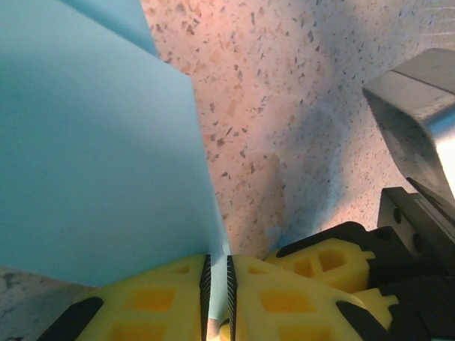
Q1. In this picture, how far from the camera is the thin pale cyan-blue paper sheet @ (94, 190) in cm?
A1. 6.3 centimetres

Q2. Tell me the sideways distance I'd have to cover to line up with the thin pale cyan-blue paper sheet @ (94, 190). Answer in cm.
A2. 2.7 centimetres to the left

Q3. Robot, how far up or down in your own frame do you need to shift to line up with the thin pale cyan-blue paper sheet @ (94, 190) in cm?
A3. 3.8 centimetres up

